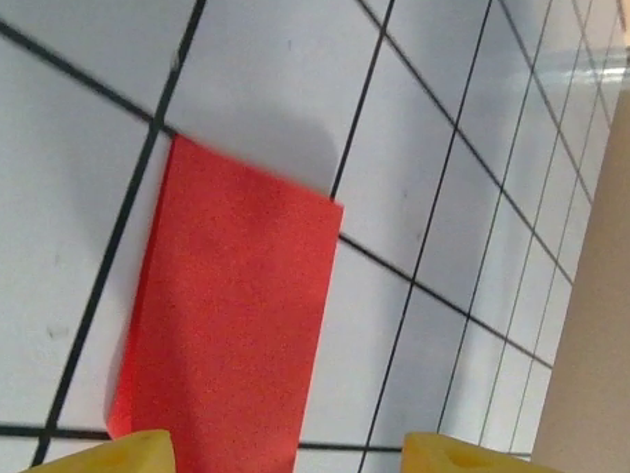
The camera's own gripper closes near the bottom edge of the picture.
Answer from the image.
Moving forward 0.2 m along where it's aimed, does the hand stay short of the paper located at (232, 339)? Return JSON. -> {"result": false}
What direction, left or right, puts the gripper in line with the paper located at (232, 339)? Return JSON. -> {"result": "left"}
